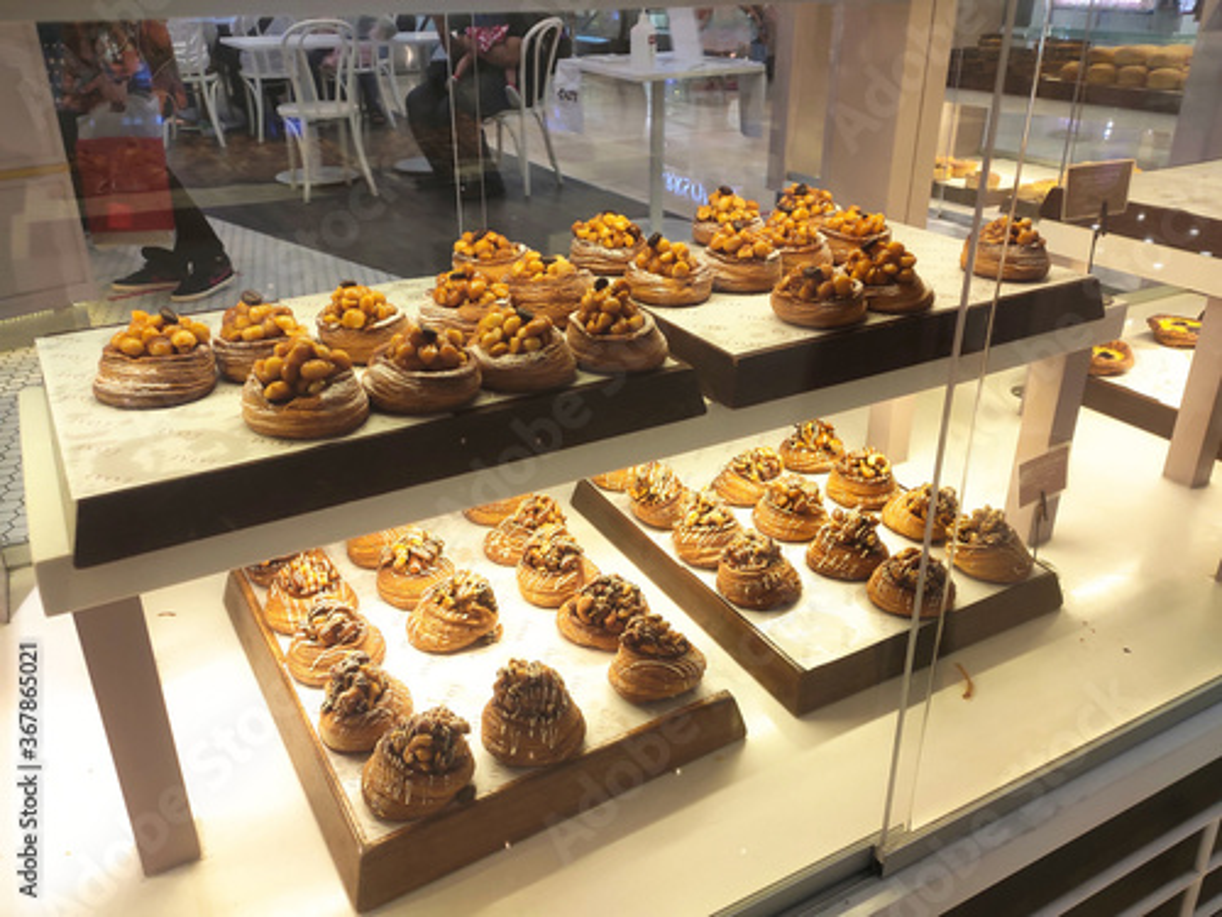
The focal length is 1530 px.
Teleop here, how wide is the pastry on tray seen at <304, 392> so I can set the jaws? ~0.09 metres
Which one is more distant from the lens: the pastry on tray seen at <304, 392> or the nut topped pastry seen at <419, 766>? the nut topped pastry
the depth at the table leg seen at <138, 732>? ~1.23 metres
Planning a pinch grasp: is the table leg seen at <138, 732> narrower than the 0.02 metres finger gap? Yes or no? no
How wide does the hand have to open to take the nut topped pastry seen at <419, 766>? ~0.08 metres
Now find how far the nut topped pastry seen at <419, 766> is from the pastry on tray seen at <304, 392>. ~0.36 metres
